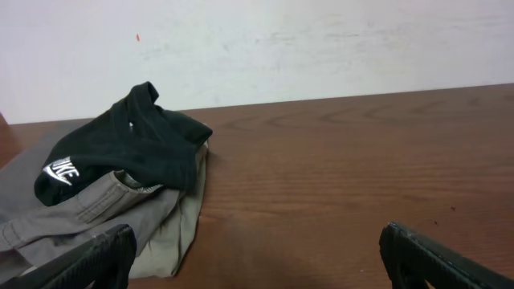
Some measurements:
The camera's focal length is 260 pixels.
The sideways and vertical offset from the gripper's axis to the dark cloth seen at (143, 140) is 0.133 meters left and 0.055 meters down.
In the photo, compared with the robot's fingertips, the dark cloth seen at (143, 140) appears higher.
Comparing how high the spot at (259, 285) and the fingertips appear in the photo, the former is lower.
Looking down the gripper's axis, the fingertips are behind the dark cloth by 0.201 meters.
